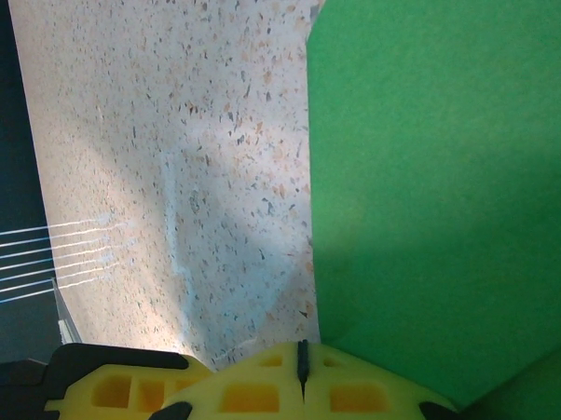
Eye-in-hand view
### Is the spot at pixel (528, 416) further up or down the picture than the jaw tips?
down

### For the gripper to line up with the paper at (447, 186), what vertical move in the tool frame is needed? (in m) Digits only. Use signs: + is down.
-0.052

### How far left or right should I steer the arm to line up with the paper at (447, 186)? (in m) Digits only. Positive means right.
0.022

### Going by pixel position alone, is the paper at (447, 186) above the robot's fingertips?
yes

